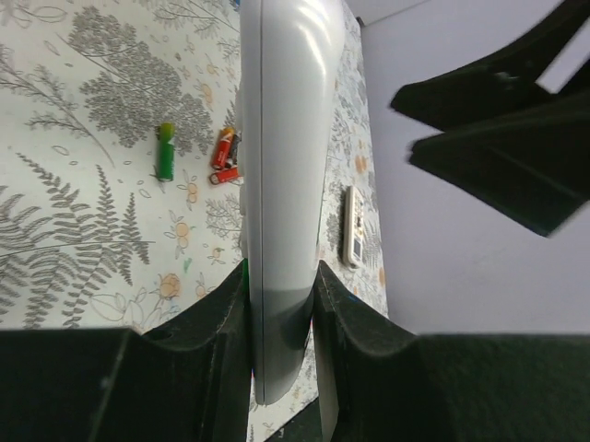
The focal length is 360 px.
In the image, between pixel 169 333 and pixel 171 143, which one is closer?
pixel 169 333

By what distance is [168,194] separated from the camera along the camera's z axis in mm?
269

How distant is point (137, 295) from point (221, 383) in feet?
0.618

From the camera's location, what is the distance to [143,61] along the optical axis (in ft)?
0.859

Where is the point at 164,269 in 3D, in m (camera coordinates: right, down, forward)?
(-0.088, 0.032, 0.258)

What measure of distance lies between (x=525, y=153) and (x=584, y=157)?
0.024m

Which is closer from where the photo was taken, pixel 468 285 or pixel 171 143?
pixel 171 143

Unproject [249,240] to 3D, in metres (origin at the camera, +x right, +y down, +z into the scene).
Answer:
(-0.010, 0.004, 0.091)

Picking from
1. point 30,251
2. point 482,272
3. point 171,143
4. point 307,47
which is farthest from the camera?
point 482,272

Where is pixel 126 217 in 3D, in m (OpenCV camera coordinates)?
(-0.105, -0.004, 0.235)

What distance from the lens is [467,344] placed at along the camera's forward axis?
3.4 centimetres

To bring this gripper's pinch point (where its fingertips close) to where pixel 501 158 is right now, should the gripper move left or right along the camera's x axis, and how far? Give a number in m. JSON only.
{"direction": "right", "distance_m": 0.104}

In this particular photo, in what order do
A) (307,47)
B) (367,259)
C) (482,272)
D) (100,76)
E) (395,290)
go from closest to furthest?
(307,47) < (100,76) < (367,259) < (482,272) < (395,290)

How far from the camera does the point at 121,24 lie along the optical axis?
0.814 ft

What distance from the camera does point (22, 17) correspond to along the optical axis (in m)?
0.193

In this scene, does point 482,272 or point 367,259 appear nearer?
point 367,259

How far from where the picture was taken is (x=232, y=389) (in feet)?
0.273

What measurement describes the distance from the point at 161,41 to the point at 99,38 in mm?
58

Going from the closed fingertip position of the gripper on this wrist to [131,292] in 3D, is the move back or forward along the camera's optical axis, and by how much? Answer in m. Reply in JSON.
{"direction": "forward", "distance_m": 0.083}

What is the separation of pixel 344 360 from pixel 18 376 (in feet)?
0.154

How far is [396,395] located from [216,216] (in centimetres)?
28.2

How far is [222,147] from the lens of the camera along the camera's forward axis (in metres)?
0.321

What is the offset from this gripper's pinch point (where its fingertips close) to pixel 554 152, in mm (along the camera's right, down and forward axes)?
(124, -51, 15)

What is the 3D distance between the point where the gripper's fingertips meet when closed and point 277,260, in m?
0.058

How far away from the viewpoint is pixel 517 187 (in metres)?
0.178

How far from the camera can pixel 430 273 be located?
2.558 feet

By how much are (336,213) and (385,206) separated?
0.305m
